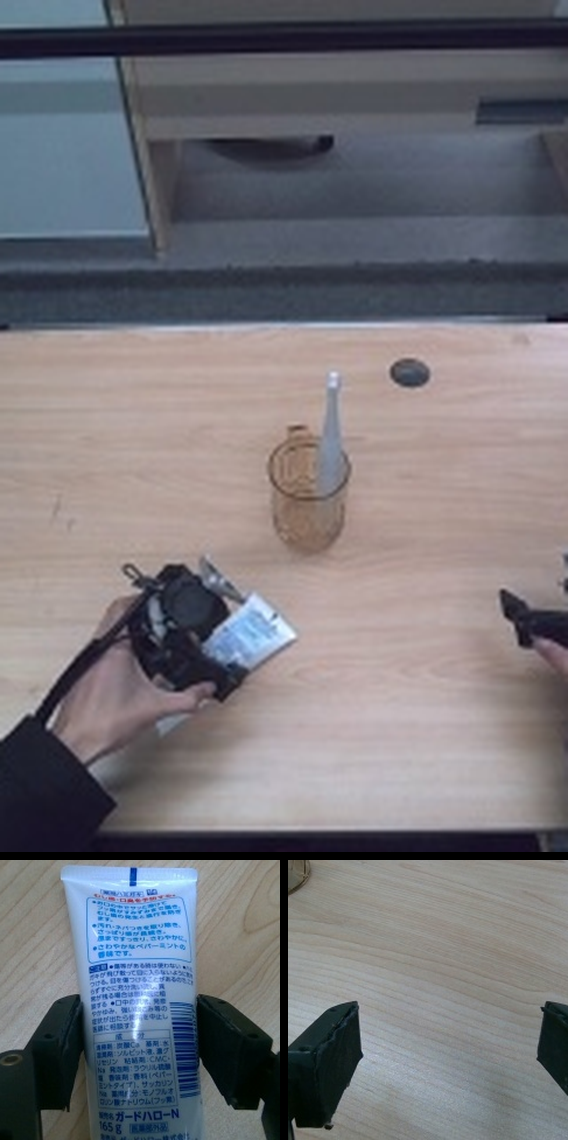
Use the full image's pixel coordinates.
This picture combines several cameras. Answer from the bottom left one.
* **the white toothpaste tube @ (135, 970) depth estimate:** 9cm.
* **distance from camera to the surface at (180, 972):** 10cm.
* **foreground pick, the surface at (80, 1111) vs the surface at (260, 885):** The surface at (80, 1111).
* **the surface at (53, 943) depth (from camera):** 11cm.
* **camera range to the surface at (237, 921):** 13cm.
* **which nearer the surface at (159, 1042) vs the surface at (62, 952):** The surface at (159, 1042).
